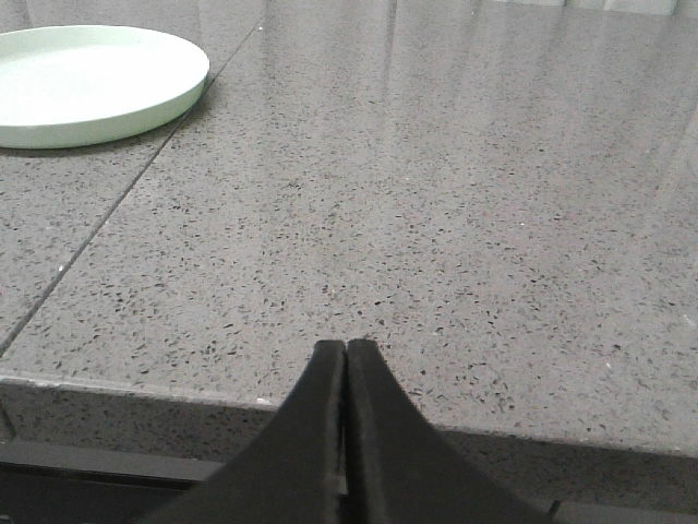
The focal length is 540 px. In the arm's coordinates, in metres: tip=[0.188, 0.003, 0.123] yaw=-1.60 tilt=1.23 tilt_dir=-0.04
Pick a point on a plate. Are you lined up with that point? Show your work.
Plate: at (87, 83)
Spot straight below the gripper: (333, 497)
Error right in the image: about -0.184 m
Error up in the image: about 0.303 m
Image right, in the arm's axes = (cos(yaw), sin(yaw)) = (cos(-1.60), sin(-1.60)) = (-0.029, -1.000)
Image up, in the arm's axes = (-sin(yaw), cos(yaw)) = (1.000, -0.029)
Move = error right * image right + error up * image up = -0.184 * (-0.029, -1.000) + 0.303 * (1.000, -0.029) = (0.308, 0.175) m
Target = tip + move = (0.188, 0.003) + (0.308, 0.175) = (0.496, 0.178) m
Length of the move = sqrt(0.308^2 + 0.175^2) = 0.354 m
Lined up (within 0.02 m)? 0.354 >= 0.02, so no
